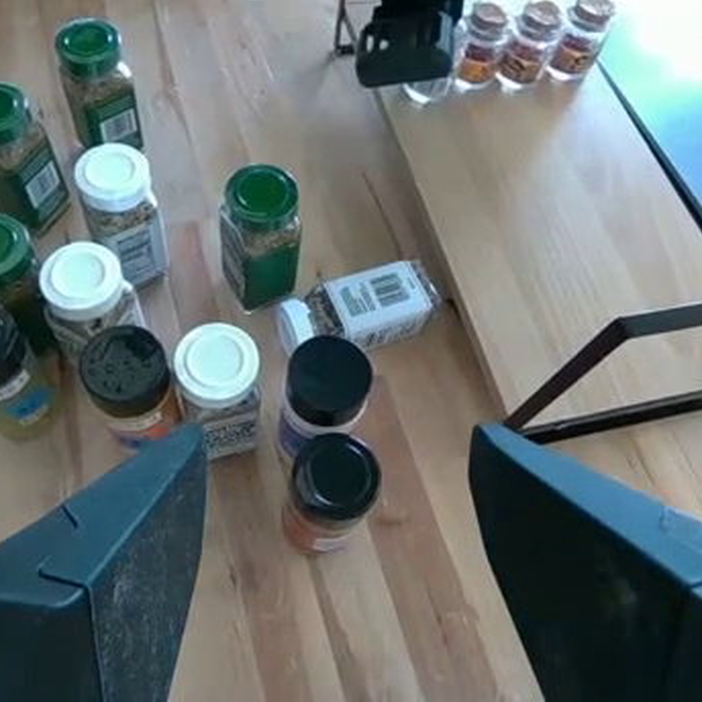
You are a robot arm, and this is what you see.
<question>How far left/right, up/down and in/out from the fingertips is the white-top spice jar at pixel column 115, row 184? (in mm) Digits only. Count right and up and forward as positive.</question>
<answer>(-109, 1, 307)</answer>
<question>Is it the white-topped jar at pixel column 92, row 303 or the green-lidded jar at pixel column 11, row 152 that's closer to the gripper fingers?</question>
<answer>white-topped jar</answer>
<question>do i go right to grab the green jar at pixel column 92, row 68? True or false?</question>
<answer>false</answer>
<question>By how much should the gripper move forward to bring its tips level with the green jar at pixel column 92, row 68? (in mm) Digits only.</question>
<answer>396</answer>
<question>Based on the wrist camera, what up or down move of the end effector aligns it with the green jar at pixel column 92, row 68? (in mm) Digits only. Positive means up.</question>
<answer>68</answer>
